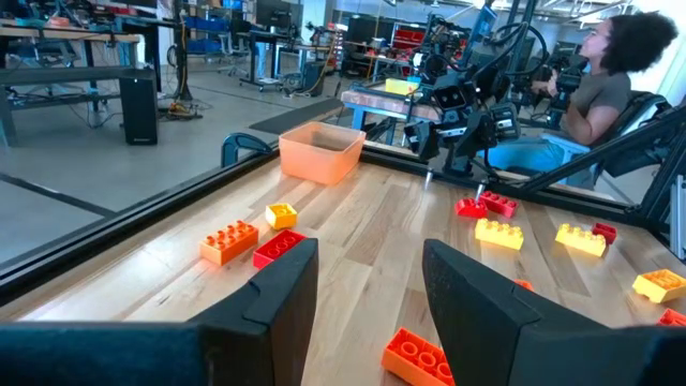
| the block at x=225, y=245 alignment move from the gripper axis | left by 14.3 cm, down by 12.6 cm |
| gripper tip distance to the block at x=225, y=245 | 30.9 cm |
